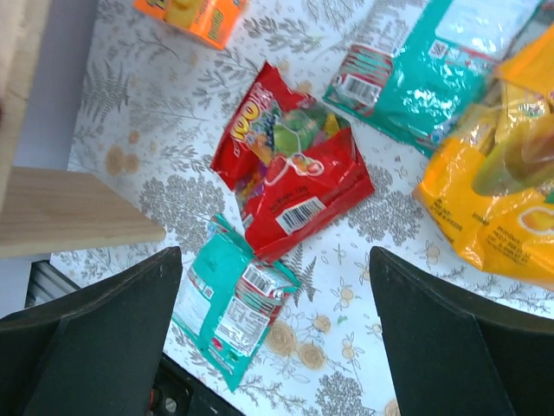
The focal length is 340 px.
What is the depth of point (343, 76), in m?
0.32
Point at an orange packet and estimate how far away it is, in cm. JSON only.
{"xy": [210, 19], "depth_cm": 38.3}
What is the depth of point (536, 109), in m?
0.23
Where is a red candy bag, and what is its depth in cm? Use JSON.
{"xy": [289, 159], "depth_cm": 29.5}
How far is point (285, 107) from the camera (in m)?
0.33
